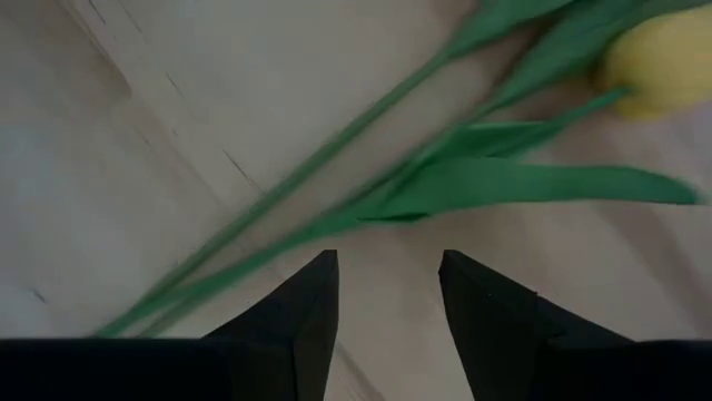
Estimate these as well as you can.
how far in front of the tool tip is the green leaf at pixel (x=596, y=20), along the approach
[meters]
0.040 m ahead.
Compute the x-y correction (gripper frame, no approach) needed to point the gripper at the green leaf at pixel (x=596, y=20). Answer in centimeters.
Go 7.0 cm to the right and 7.1 cm up.
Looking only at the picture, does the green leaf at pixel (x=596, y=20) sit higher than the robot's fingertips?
Yes.
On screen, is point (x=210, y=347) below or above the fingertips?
In the photo, point (x=210, y=347) is below the fingertips.
